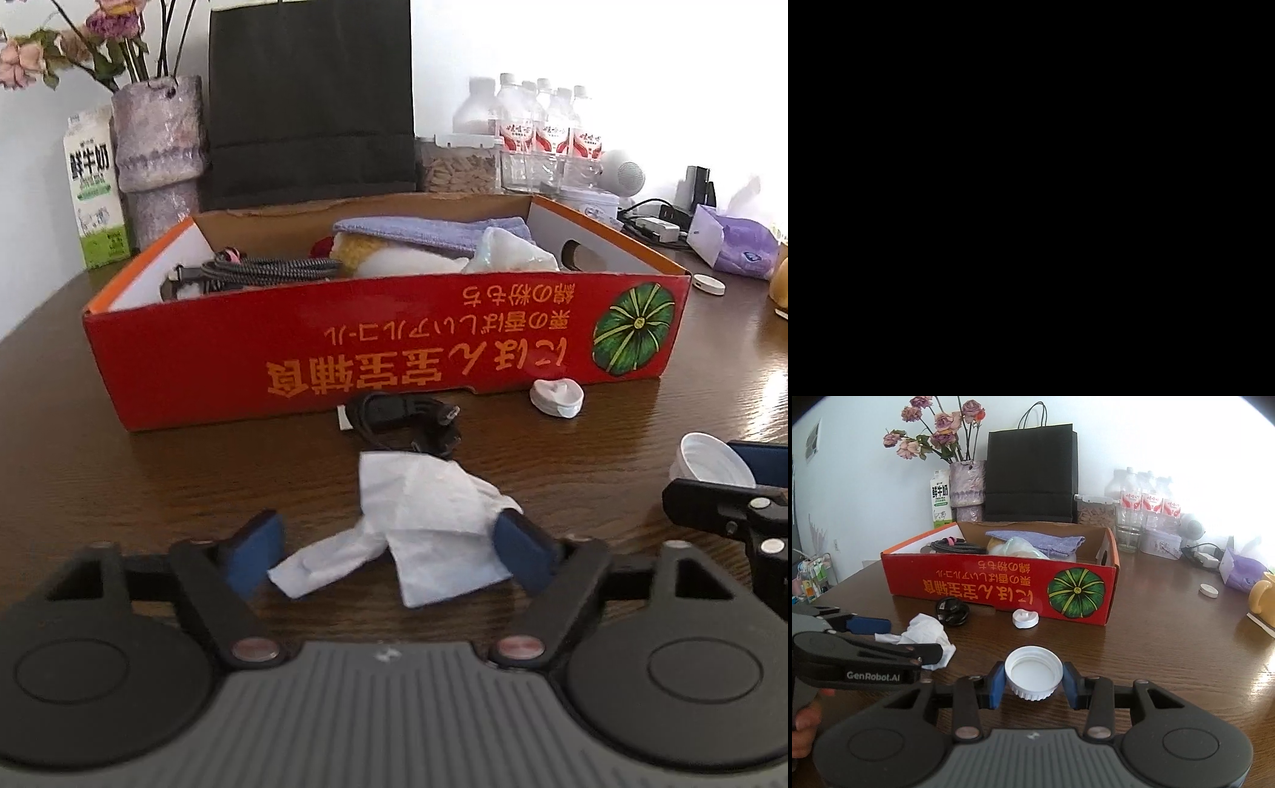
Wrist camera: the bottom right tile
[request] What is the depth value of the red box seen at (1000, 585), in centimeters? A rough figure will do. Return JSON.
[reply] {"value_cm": 25}
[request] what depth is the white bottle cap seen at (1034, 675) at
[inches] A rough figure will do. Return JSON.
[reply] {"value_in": 5}
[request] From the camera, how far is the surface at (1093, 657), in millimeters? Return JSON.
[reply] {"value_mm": 203}
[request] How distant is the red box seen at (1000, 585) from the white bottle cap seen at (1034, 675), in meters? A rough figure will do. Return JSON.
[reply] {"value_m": 0.13}
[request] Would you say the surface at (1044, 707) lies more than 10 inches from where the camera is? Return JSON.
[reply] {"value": false}
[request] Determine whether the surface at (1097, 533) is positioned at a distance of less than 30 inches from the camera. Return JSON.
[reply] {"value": true}
